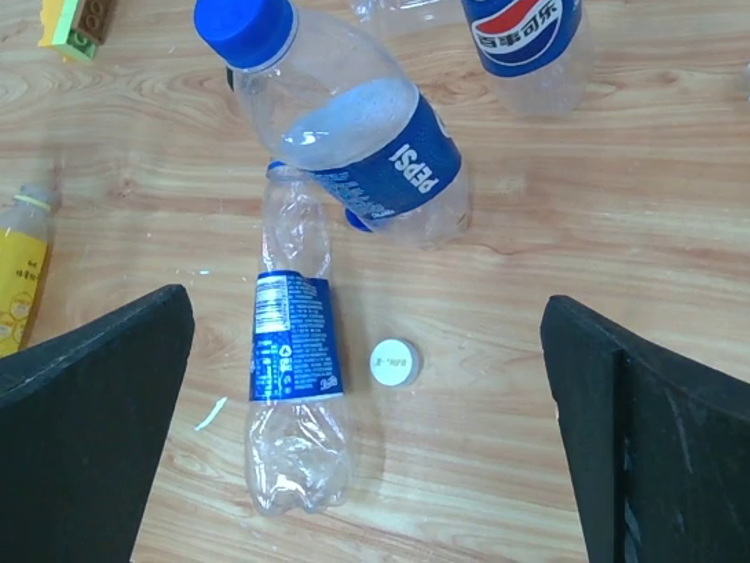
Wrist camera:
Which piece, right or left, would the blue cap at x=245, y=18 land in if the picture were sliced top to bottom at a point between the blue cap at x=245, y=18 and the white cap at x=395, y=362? Left.
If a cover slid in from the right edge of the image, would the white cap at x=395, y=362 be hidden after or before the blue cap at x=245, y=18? Before.
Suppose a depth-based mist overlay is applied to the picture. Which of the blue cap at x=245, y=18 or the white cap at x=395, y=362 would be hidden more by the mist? The white cap.
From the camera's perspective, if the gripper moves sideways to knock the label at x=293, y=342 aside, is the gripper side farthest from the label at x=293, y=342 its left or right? Right.
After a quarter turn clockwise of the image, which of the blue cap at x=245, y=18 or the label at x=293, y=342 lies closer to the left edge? The label.
